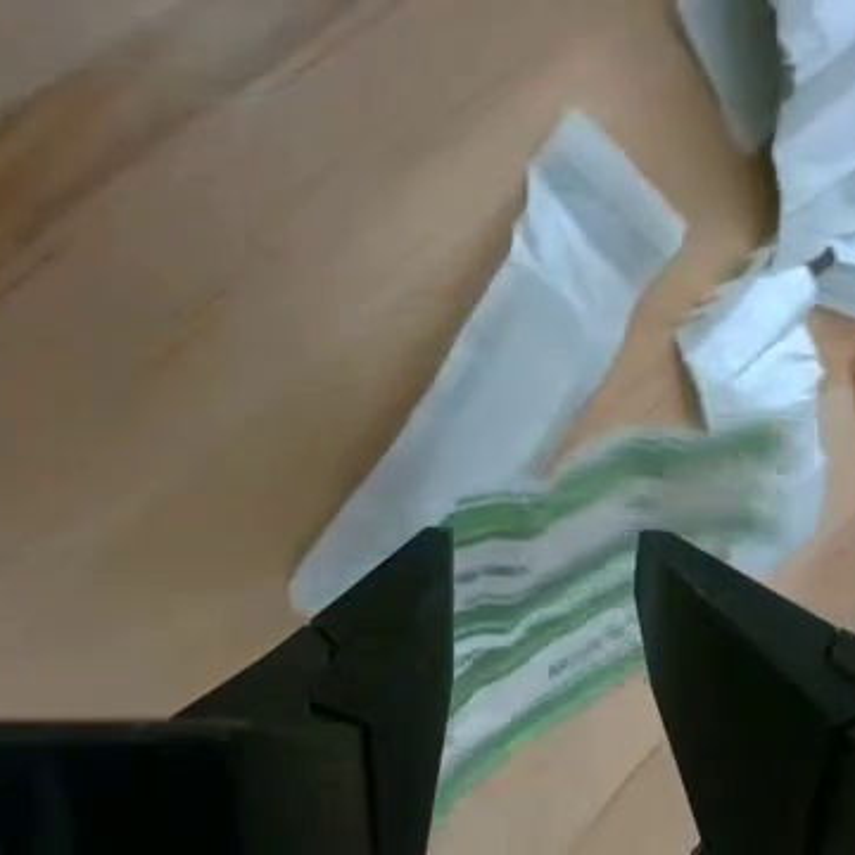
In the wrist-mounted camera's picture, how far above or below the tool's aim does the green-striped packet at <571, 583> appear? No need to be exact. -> 2 cm down
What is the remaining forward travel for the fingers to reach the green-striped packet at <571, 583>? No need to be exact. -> 3 cm
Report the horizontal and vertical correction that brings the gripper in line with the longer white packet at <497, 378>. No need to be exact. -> 1 cm to the left; 2 cm up
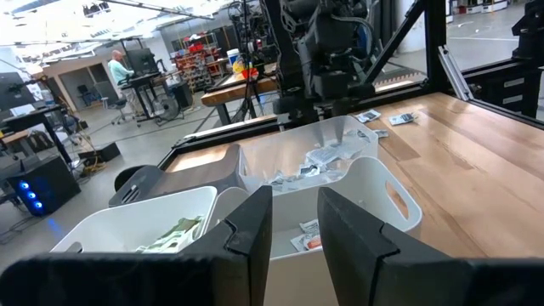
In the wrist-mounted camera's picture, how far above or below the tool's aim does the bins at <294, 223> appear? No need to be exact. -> 16 cm down
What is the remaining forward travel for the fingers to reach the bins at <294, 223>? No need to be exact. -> 22 cm
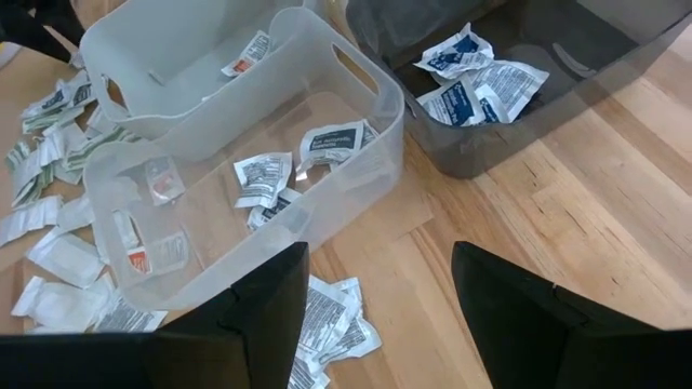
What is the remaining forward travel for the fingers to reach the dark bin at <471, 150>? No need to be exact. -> 12 cm
